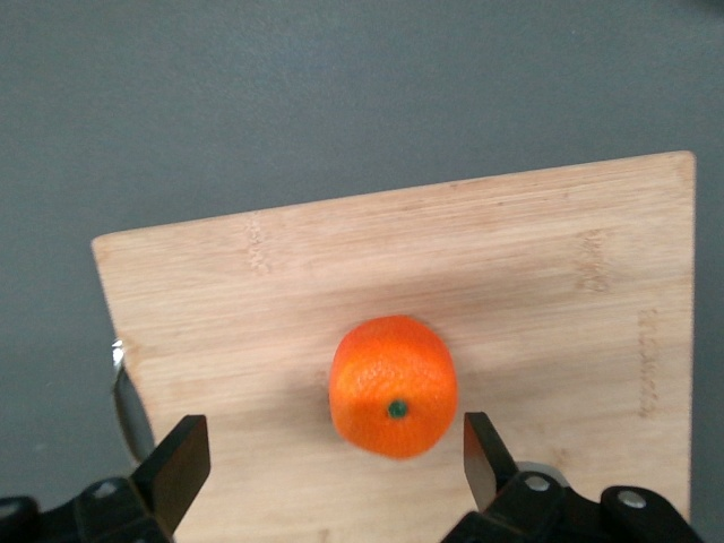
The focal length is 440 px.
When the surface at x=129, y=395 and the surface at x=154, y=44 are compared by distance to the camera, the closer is the surface at x=154, y=44.
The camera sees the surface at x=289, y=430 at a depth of 10.4 inches.
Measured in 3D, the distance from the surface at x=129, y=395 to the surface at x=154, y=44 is 8.1 inches.
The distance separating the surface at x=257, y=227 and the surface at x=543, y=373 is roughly 7.2 inches.
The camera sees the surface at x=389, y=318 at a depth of 9.2 inches.
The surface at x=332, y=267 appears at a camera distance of 9.6 inches.
